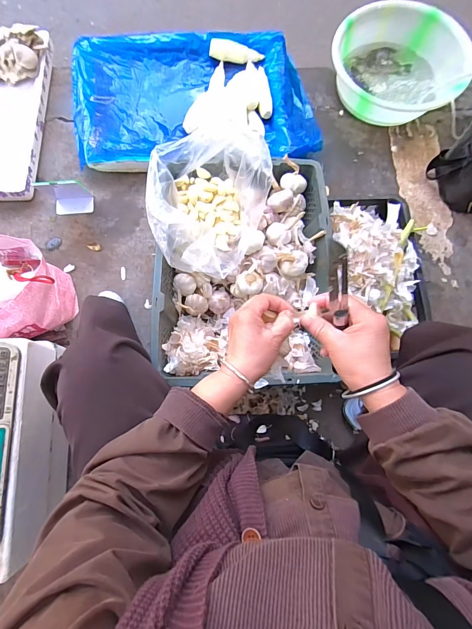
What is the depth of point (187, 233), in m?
0.565
